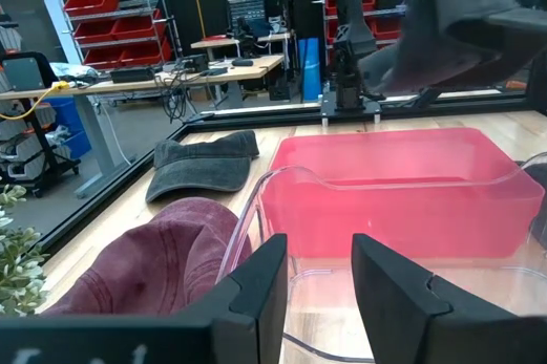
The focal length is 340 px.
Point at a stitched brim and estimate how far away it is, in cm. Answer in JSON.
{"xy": [216, 173], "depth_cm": 49.9}
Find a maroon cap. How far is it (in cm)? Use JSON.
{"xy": [151, 274], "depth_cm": 30.2}
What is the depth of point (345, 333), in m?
0.265
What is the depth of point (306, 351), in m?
0.252
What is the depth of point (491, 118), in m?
0.668
